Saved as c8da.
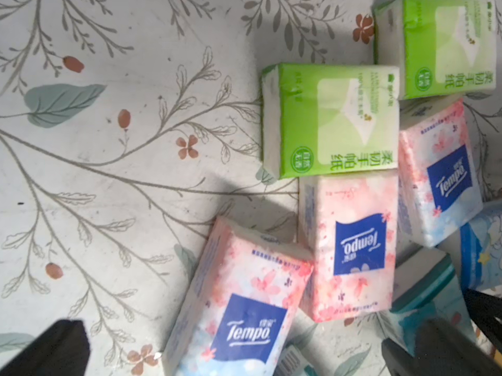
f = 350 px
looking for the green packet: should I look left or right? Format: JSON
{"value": "right"}
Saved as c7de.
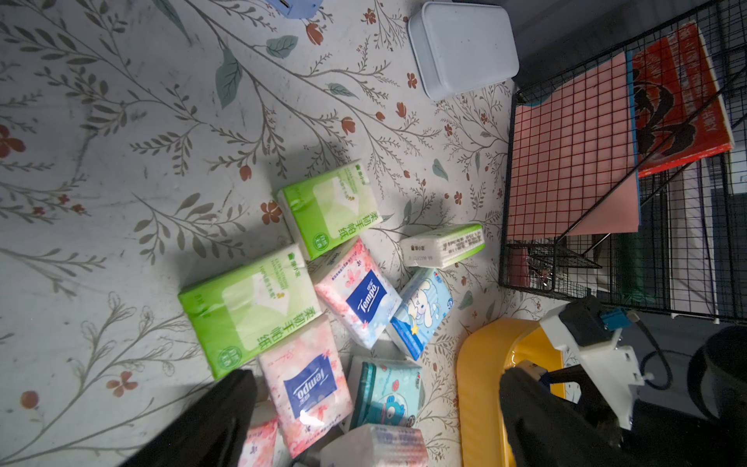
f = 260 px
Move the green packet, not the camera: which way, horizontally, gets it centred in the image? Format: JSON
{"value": "right"}
